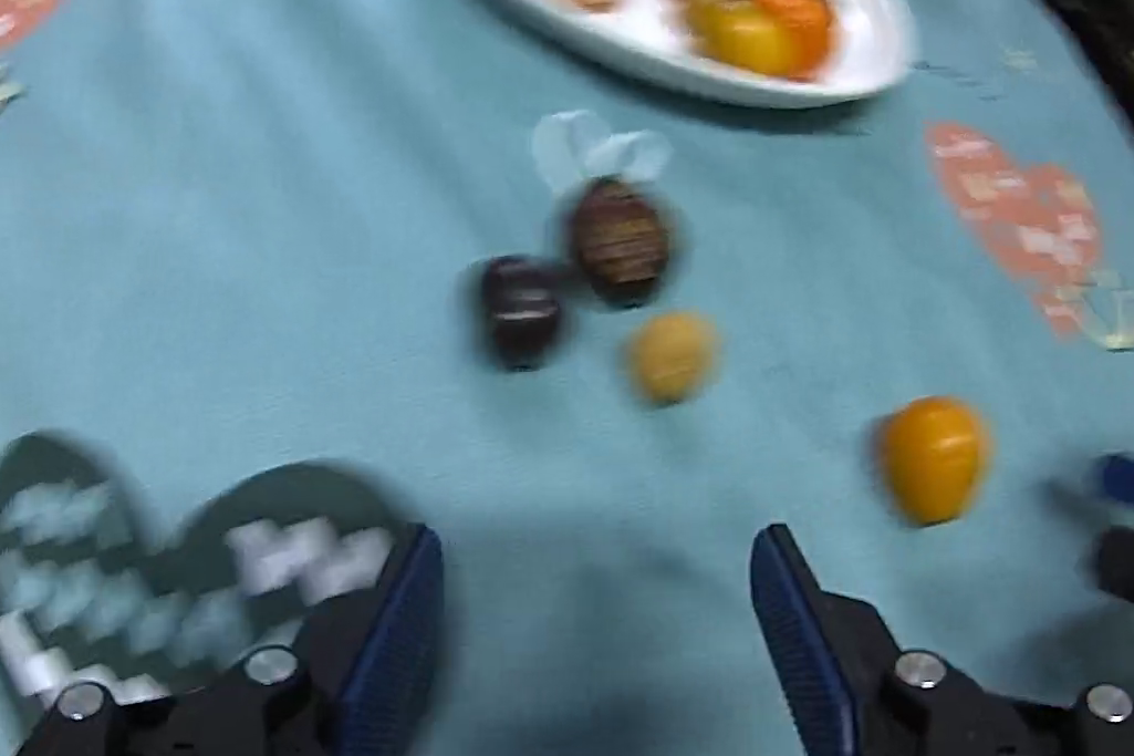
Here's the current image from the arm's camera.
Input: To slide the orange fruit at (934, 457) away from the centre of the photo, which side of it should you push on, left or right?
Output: Left
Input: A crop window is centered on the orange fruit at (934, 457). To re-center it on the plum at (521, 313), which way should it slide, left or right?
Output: Left
